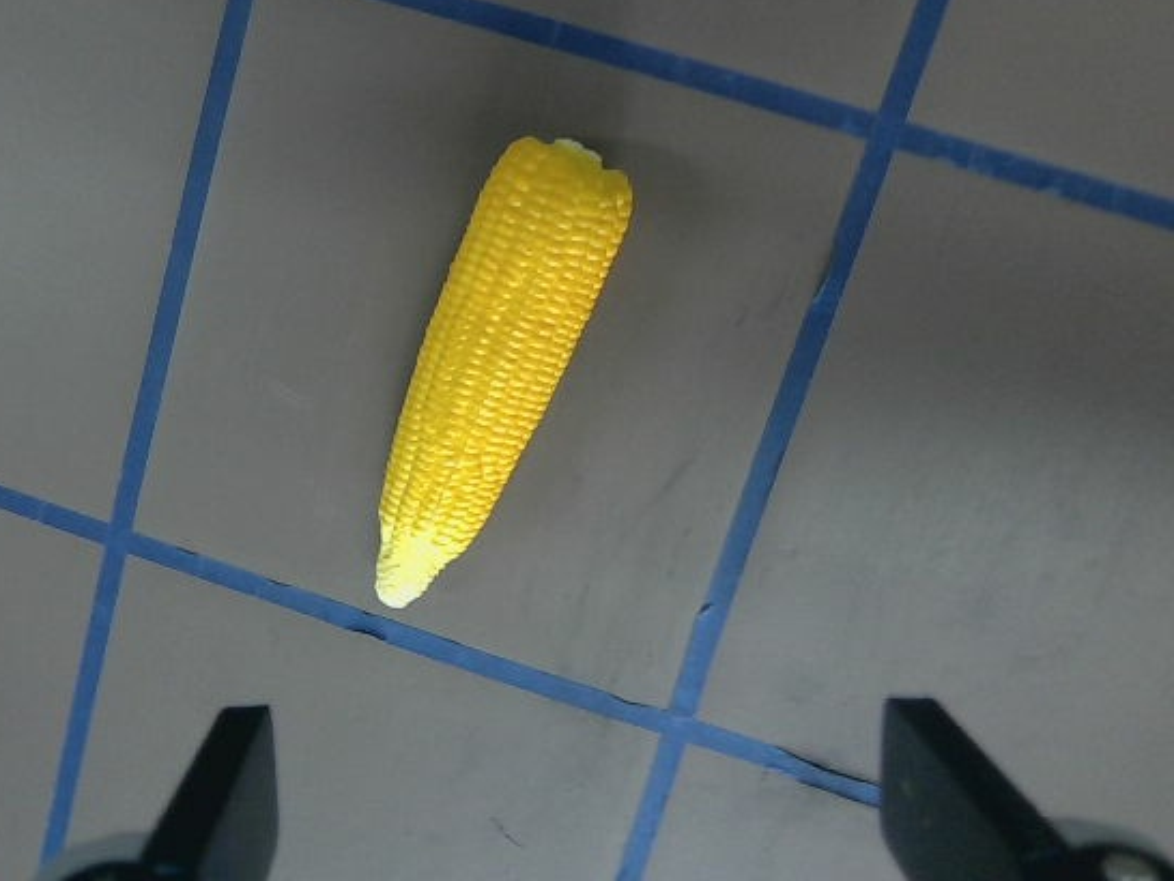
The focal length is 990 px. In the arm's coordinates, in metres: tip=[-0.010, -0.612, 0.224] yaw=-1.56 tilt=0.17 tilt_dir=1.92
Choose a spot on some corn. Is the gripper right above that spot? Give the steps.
Corn: at (545, 230)
Spot straight below the gripper: (618, 425)
Gap right in the image ≈ -0.022 m
Gap up in the image ≈ 0.075 m
Image right, in the arm's axes = (cos(yaw), sin(yaw)) = (cos(-1.56), sin(-1.56)) = (0.011, -1.000)
Image up, in the arm's axes = (-sin(yaw), cos(yaw)) = (1.000, 0.011)
Move = gap right × image right + gap up × image up = -0.022 × (0.011, -1.000) + 0.075 × (1.000, 0.011) = (0.075, 0.023) m
New position = tip + move = (-0.010, -0.612) + (0.075, 0.023) = (0.065, -0.589) m
Distance to move = √(0.075² + 0.023²) = 0.078 m
Lined up (within 0.02 m)? 0.078 ≥ 0.02, so no
